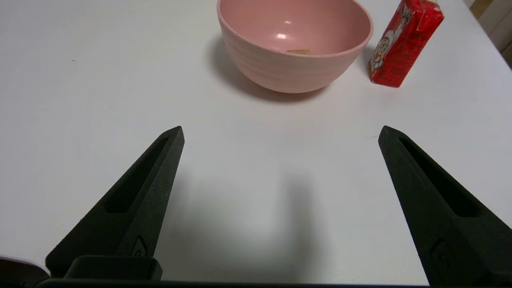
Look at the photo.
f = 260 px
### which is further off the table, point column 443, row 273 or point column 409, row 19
Point column 443, row 273 is higher.

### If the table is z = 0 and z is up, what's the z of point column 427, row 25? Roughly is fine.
It's 8 cm up.

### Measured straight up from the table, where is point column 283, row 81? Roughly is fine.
It's 4 cm up.

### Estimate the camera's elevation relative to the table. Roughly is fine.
The camera is at 20 cm.

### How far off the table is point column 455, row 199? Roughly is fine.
It's 13 cm up.

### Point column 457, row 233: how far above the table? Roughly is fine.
Its height is 13 cm.

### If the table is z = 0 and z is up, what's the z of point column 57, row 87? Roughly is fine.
Its height is 0 cm.

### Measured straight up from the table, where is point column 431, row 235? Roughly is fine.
It's 12 cm up.

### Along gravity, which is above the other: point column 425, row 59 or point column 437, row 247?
It's point column 437, row 247.

